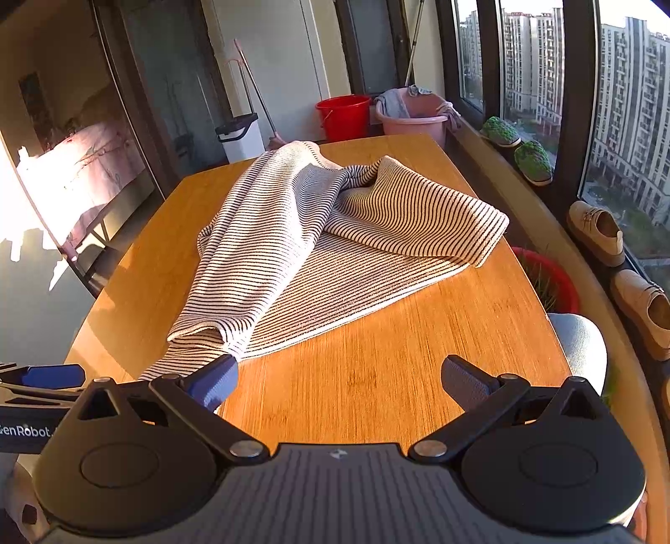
Tell me the distance from the viewpoint to the spot at [462, 60]. [inches]
=> 58.3
Does the spot at [469, 439] fall at a range of less than 5 in from the camera?
=> Yes
What's the range from the camera to the spot at [282, 68] (inches)?
=> 64.9
How much farther away does the spot at [114, 223] sit than the spot at [332, 209] (inches)?
=> 47.0
The spot at [237, 212] nearer to the lens than the spot at [181, 324]?
=> No
What's the 3D distance the spot at [181, 324] to the spot at [469, 439] (inches)?
=> 9.3
